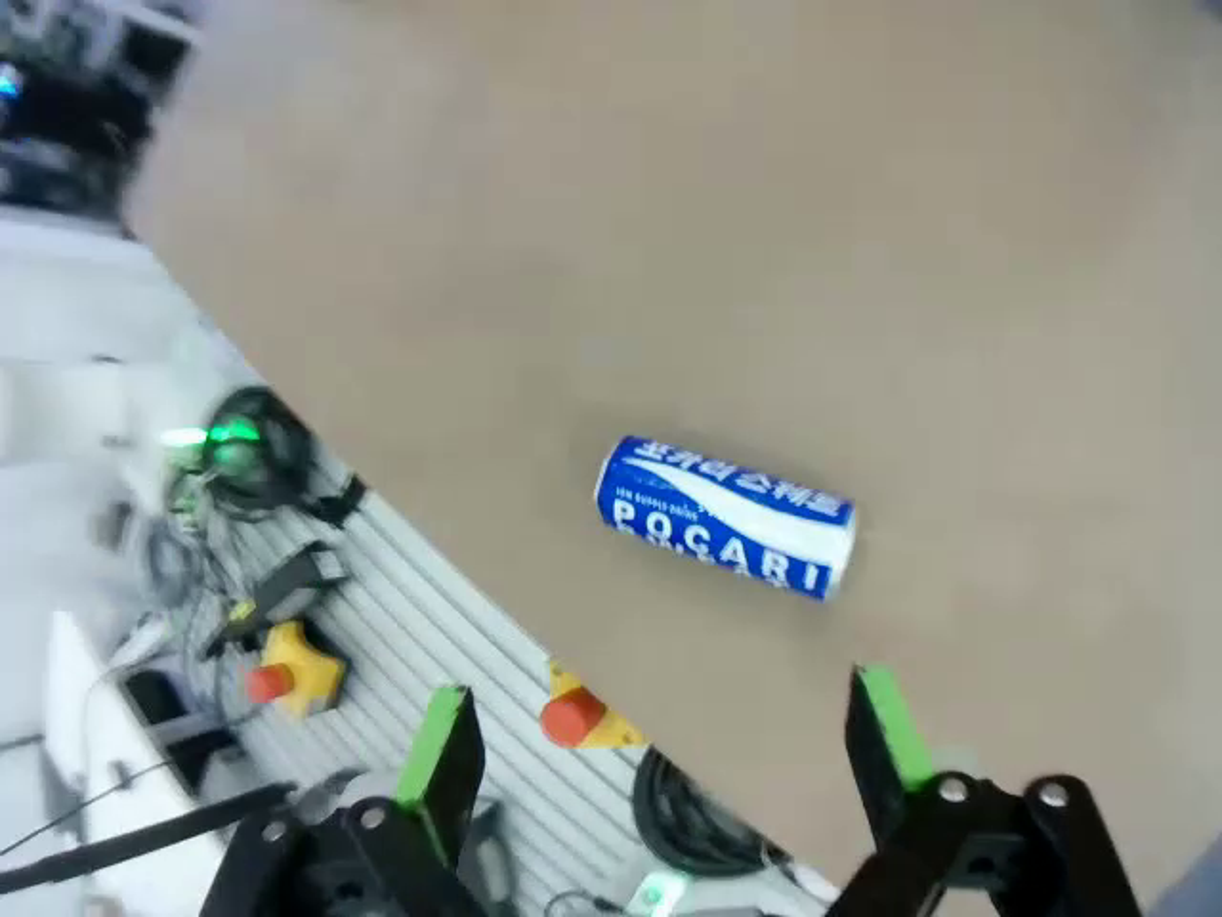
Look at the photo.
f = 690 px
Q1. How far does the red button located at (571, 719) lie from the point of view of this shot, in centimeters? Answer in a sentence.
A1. In camera coordinates, the red button located at (571, 719) has a depth of 46.7 centimeters.

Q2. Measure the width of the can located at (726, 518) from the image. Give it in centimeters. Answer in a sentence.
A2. The true width of the can located at (726, 518) is 5.2 centimeters.

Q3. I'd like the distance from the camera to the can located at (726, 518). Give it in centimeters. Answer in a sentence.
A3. The estimated depth of the can located at (726, 518) from the camera is 34.1 centimeters.

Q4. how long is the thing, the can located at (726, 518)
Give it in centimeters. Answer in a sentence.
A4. The estimated length of the can located at (726, 518) is 13.7 centimeters.

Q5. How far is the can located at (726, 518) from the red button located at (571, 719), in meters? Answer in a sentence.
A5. The can located at (726, 518) and the red button located at (571, 719) are 0.215 meters apart.

